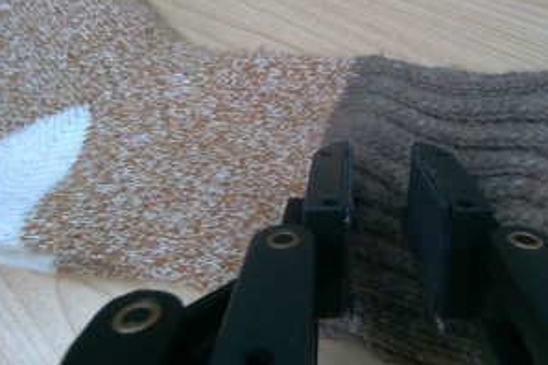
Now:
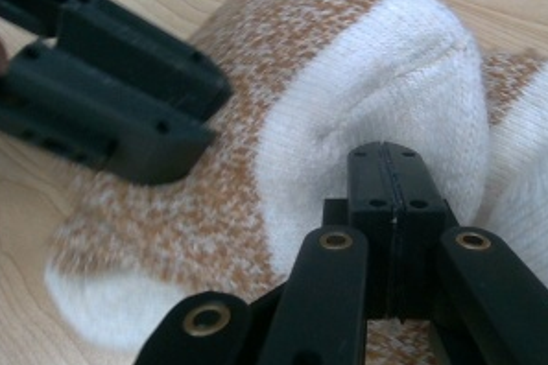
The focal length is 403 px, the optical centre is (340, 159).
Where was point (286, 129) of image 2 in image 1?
moved
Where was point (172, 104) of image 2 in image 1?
moved
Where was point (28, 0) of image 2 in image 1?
moved
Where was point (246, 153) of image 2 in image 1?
moved
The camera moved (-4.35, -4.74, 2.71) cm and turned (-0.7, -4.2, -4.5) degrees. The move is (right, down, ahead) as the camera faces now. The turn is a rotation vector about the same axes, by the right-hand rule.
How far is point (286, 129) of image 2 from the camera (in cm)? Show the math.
Match in image 1: it moved, so can't triangulate
Depth ≈ 8.7 cm
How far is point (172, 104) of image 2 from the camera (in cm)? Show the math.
Match in image 1: it moved, so can't triangulate
Depth ≈ 10.1 cm
